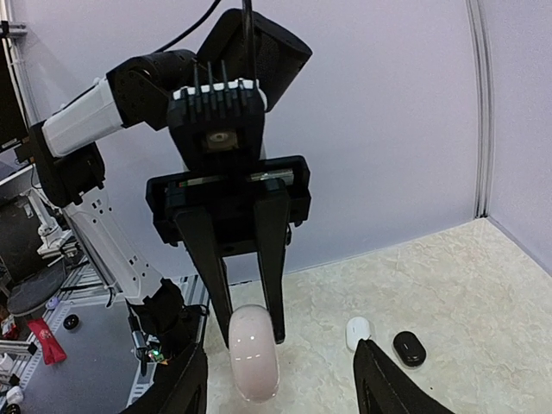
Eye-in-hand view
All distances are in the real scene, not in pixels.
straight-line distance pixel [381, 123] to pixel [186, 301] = 58.2 cm
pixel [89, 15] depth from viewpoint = 43.3 cm
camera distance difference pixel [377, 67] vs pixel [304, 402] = 15.2 cm
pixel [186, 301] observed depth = 63.5 cm
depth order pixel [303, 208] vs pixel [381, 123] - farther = pixel [381, 123]
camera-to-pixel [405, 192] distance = 64.3 cm
